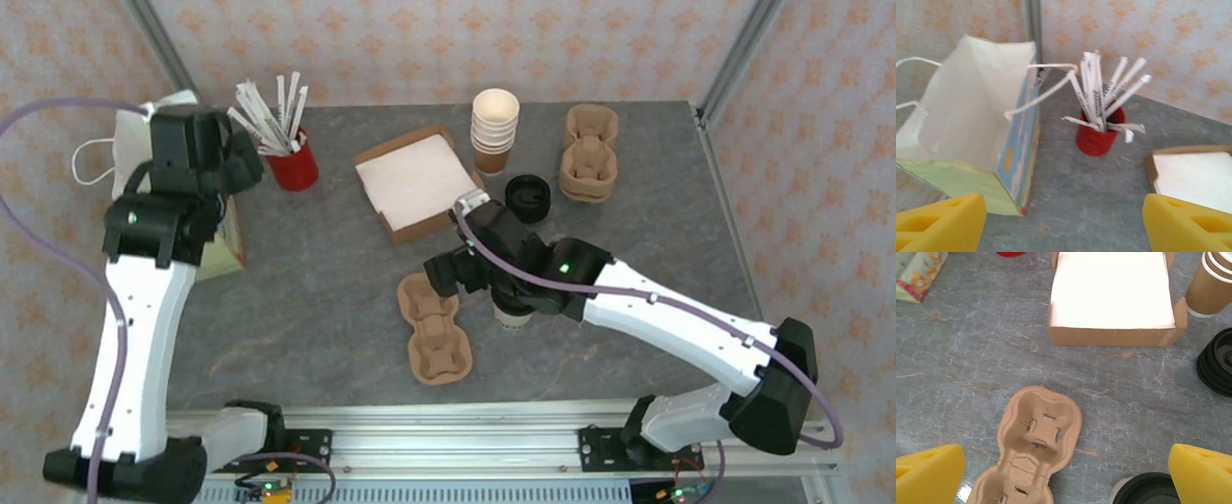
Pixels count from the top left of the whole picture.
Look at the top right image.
The distance separating the paper bag @ x=975, y=136 from the fingertips is 33.9 centimeters.
